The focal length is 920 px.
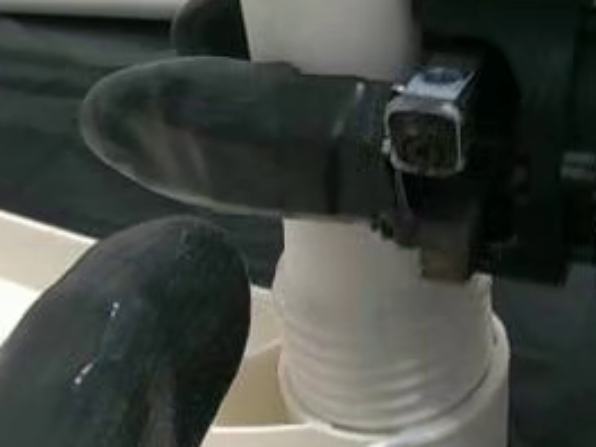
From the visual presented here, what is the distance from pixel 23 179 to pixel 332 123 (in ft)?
0.72

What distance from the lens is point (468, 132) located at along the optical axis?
141 millimetres

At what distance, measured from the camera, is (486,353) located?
0.649ft

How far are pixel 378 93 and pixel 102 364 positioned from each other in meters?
0.10

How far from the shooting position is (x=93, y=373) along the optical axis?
0.07 meters

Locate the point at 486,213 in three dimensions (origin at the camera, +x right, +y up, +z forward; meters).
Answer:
(0.032, 0.002, 0.152)

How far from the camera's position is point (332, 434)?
0.20m

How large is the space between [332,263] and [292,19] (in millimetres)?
51

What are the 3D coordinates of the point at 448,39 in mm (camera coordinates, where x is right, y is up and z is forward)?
(25, 31, 149)

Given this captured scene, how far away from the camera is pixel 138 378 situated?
0.233 feet

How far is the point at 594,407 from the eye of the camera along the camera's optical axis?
0.739ft

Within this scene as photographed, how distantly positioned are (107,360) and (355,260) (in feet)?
0.36

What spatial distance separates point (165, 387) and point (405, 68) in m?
0.09

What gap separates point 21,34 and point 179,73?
335mm

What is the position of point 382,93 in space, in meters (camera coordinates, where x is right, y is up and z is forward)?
(0.015, 0.022, 0.154)

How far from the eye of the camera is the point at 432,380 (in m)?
0.19

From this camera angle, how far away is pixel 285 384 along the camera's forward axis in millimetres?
222

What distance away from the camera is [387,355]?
0.19m
